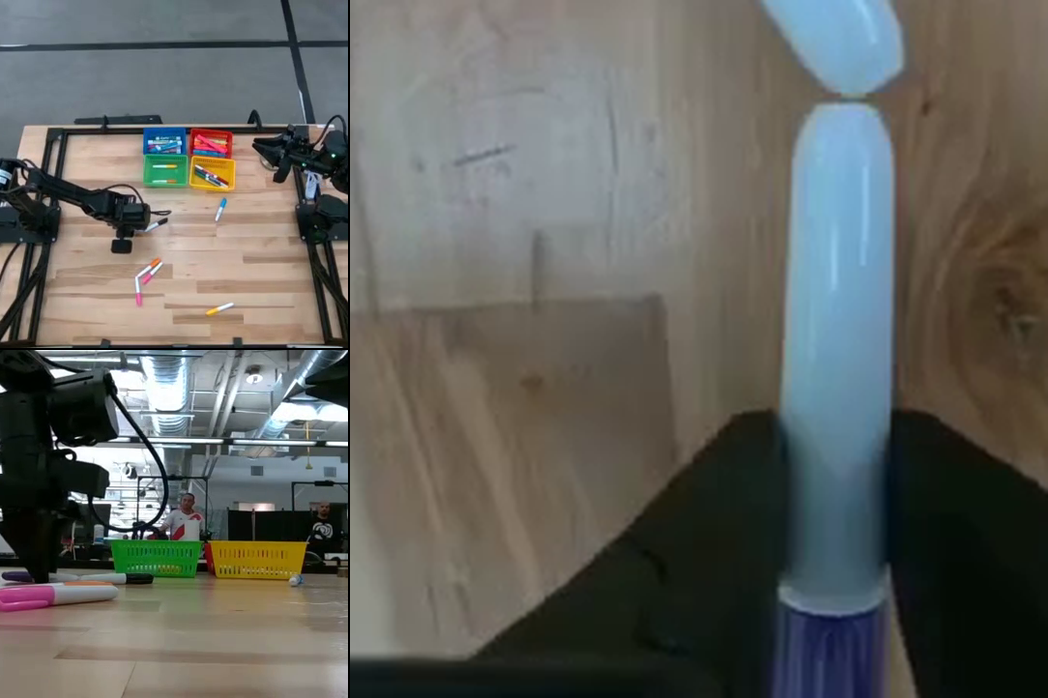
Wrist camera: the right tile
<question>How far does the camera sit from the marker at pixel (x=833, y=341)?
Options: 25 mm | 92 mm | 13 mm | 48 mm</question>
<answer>92 mm</answer>
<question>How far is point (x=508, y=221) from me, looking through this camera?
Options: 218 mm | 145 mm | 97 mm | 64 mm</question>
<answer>97 mm</answer>
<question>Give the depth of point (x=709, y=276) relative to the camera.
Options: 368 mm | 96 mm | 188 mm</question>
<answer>96 mm</answer>
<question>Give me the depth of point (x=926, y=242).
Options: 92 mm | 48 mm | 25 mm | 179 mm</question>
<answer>92 mm</answer>
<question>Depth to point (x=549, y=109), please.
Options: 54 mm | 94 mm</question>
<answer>94 mm</answer>
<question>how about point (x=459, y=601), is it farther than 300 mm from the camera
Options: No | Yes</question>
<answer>No</answer>
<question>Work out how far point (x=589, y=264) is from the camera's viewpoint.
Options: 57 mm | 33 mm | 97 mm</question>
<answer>97 mm</answer>
